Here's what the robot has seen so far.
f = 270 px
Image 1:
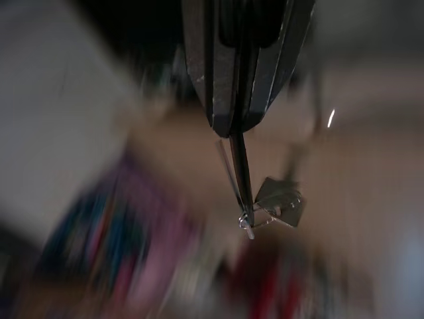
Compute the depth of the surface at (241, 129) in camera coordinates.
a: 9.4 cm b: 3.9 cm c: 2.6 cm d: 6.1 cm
a
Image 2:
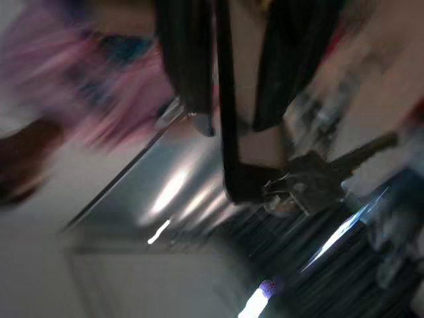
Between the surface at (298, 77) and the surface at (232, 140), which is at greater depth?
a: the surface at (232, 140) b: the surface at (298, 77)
a
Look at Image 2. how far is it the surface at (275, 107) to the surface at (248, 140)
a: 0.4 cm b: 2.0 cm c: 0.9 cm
b
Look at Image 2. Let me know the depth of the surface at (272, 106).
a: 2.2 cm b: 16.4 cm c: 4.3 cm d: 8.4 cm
d
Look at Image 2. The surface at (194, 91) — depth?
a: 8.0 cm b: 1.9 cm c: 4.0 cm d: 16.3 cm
a
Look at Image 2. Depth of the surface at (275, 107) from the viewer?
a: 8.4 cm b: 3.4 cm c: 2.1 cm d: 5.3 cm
a
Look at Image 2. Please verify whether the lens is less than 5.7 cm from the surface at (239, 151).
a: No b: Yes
a
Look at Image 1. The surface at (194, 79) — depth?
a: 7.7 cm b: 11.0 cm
a
